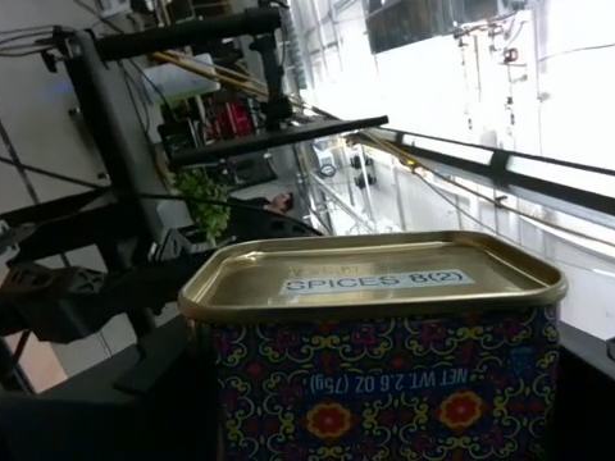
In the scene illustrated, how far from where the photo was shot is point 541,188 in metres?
1.70

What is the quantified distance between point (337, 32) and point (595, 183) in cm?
400.8

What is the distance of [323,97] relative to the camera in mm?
5546

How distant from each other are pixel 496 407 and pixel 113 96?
0.99 metres

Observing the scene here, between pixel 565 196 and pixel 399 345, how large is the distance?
1814mm

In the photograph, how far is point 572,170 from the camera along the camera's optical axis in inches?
61.27

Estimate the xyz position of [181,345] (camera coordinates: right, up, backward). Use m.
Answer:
(-0.022, -0.020, -0.074)

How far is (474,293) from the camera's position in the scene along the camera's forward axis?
6.7cm

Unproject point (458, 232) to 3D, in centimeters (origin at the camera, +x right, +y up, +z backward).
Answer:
(3.8, -0.1, -10.3)

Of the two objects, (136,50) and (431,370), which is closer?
(431,370)

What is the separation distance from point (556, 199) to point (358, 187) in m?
3.87

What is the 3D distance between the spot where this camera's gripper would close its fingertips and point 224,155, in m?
0.83

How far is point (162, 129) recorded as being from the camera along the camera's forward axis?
3.723 ft

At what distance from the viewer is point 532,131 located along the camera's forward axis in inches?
104.93

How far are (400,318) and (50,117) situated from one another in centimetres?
334.4

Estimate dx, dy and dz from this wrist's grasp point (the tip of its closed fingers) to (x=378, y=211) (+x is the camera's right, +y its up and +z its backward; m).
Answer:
(0.906, 0.257, -5.215)

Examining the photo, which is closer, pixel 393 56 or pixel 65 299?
pixel 65 299

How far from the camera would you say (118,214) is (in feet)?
2.97

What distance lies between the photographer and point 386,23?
11.724 ft

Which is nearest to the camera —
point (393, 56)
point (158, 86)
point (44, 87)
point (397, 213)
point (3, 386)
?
point (3, 386)

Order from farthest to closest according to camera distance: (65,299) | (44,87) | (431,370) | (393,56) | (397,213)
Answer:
1. (397,213)
2. (393,56)
3. (44,87)
4. (65,299)
5. (431,370)

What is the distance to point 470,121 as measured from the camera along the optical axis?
3.03m

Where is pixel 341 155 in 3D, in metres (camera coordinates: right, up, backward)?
(0.458, 0.994, -5.523)

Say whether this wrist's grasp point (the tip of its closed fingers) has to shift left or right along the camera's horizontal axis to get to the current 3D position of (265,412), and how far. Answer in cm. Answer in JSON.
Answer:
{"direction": "left", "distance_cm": 2.1}

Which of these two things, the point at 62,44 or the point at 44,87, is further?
the point at 44,87

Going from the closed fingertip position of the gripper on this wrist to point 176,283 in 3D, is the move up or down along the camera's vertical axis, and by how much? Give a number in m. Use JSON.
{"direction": "down", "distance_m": 0.039}

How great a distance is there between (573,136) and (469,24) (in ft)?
3.12
